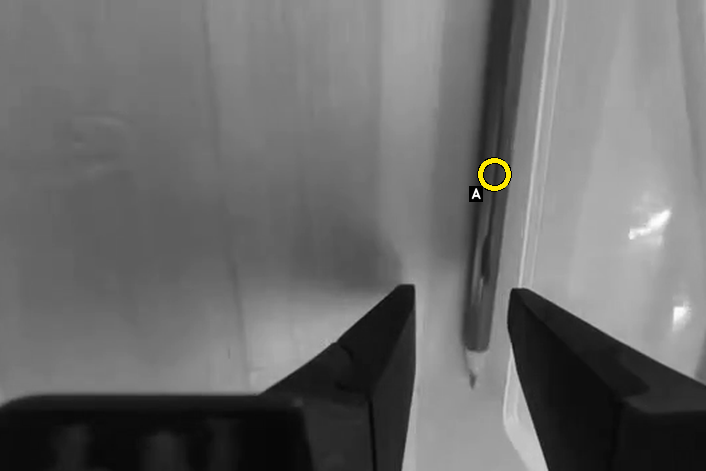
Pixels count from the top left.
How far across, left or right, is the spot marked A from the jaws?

0.009 m to the right

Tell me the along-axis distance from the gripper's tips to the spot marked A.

about 0.012 m

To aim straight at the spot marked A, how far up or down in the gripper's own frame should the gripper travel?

0.033 m up

